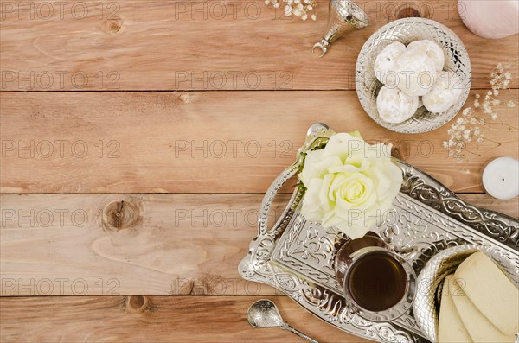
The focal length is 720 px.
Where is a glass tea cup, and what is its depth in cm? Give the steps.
Location: (374, 278)
Edge pixels: (347, 241), (401, 314)
Size in the image = sqrt((401 - 347)^2 + (314 - 241)^2) = 91 px
Real size ≈ 8.0 cm
Distance from the camera = focal length * real size / size in the image = 720 * 8.0 / 91 = 63.3 cm
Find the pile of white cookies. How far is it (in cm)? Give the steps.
Location: (413, 80)
Edge pixels: (382, 86), (455, 75)
Size in the image = sqrt((455 - 382)^2 + (86 - 75)^2) = 74 px
Real size ≈ 6.7 cm
Distance from the camera = focal length * real size / size in the image = 720 * 6.7 / 74 = 65.2 cm
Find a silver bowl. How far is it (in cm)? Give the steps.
Location: (406, 37)
Edge pixels: (362, 105), (458, 38)
Size in the image = sqrt((458 - 362)^2 + (105 - 38)^2) = 117 px
Real size ≈ 11.0 cm
Distance from the camera = focal length * real size / size in the image = 720 * 11.0 / 117 = 67.7 cm
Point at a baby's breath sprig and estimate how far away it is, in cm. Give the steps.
Location: (479, 116)
Edge pixels: (452, 156), (510, 63)
Size in the image = sqrt((510 - 452)^2 + (156 - 63)^2) = 110 px
Real size ≈ 10.7 cm
Distance from the camera = focal length * real size / size in the image = 720 * 10.7 / 110 = 70.0 cm
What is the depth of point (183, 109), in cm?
71.2
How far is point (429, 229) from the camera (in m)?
0.685
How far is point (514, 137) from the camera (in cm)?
70.2
